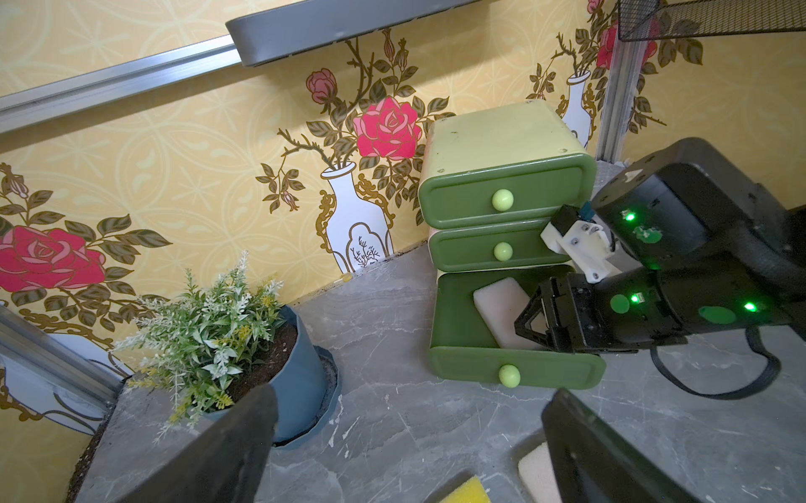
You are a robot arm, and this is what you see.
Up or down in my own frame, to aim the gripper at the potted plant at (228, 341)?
For pointing at the potted plant at (228, 341), the required vertical shift in the tool frame is down.
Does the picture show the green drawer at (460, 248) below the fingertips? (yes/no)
No.
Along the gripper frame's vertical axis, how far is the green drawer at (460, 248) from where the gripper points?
In the gripper's own frame, the vertical correction needed to align with the green drawer at (460, 248) is 0.068 m down.
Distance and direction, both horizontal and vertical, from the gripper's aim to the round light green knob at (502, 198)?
Translate 0.093 m to the right and 0.002 m up.
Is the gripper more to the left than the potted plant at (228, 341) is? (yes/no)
No.
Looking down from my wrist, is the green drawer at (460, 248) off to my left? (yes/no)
No.
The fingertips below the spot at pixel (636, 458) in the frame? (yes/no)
No.
